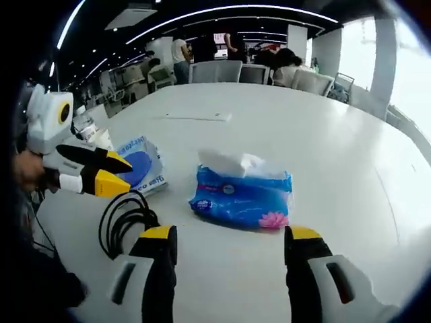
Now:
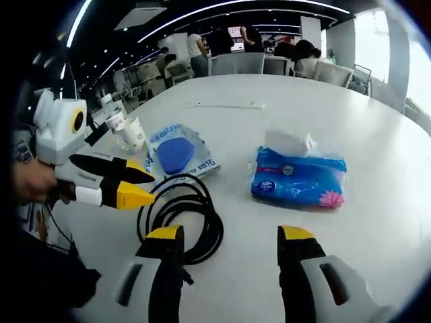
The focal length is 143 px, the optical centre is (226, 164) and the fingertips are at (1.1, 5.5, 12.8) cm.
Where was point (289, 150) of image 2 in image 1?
[226, 170]
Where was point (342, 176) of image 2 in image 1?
[287, 197]
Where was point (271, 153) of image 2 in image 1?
[209, 172]
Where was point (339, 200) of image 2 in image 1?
[283, 221]
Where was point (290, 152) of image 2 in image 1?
[227, 172]
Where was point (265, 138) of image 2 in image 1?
[200, 158]
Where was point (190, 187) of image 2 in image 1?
[138, 203]
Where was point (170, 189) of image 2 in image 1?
[124, 202]
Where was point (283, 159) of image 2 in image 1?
[221, 178]
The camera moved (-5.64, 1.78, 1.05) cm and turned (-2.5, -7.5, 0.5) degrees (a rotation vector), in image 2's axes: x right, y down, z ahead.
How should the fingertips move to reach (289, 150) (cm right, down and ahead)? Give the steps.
In image 1: (226, 170)
Lens distortion: too large to triangulate
Estimated depth ≈ 16.6 cm
Right of the camera ≈ 7.9 cm
Down from the camera ≈ -1.8 cm
Offset = (right, down, depth) - fingertips = (7.9, -1.8, 16.6) - (1.1, 5.5, 12.8) = (6.8, -7.3, 3.8) cm
Would closing now pinch that exact spot? no
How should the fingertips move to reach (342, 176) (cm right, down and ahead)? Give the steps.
In image 1: (287, 197)
Lens distortion: too large to triangulate
Estimated depth ≈ 14.7 cm
Right of the camera ≈ 15.7 cm
Down from the camera ≈ 1.6 cm
Offset = (right, down, depth) - fingertips = (15.7, 1.6, 14.7) - (1.1, 5.5, 12.8) = (14.6, -3.9, 1.9) cm
Would closing now pinch that exact spot? no
